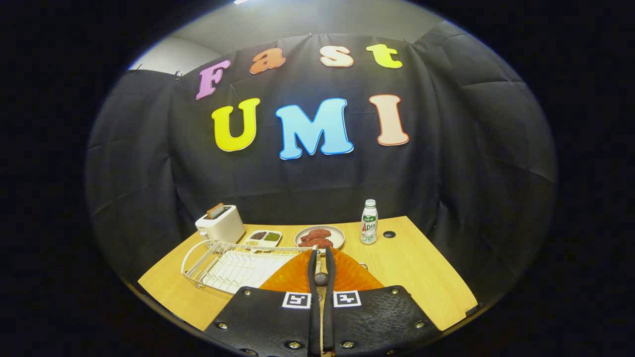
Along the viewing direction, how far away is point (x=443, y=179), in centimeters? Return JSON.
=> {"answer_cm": 70}
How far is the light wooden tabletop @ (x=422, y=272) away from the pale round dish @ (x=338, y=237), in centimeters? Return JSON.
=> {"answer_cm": 37}
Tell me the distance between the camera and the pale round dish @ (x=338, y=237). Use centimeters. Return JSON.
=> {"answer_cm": 62}
